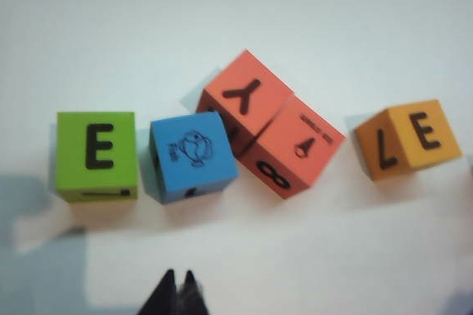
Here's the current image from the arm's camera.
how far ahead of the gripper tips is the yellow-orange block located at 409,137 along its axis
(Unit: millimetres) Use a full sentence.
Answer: Looking down the gripper's axis, the fingertips are behind the yellow-orange block located at 409,137 by 193 mm.
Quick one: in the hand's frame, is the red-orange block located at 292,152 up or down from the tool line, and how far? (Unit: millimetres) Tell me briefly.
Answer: Shift 62 mm down.
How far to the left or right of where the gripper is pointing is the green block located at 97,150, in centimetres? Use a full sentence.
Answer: The left/right displacement of the green block located at 97,150 relative to the tool tip is 6.8 cm to the left.
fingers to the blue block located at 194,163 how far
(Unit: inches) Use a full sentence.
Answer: The blue block located at 194,163 is located 6.2 in from the end effector's fingertips.
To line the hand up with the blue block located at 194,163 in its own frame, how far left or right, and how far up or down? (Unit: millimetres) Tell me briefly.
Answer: It's 6 mm to the left and 59 mm down.
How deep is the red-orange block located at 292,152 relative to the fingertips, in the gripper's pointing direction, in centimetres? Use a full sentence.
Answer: The red-orange block located at 292,152 lies ahead of the gripper tips, along the gripper axis, by 16.5 cm.
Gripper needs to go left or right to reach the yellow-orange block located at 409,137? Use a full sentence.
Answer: From the hand's current position, the yellow-orange block located at 409,137 is to the right.
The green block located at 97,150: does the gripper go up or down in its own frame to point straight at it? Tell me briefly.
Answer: It's down in the gripper's frame.
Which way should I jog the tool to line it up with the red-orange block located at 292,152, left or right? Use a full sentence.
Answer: With respect to the fingers, the red-orange block located at 292,152 is located on the right.
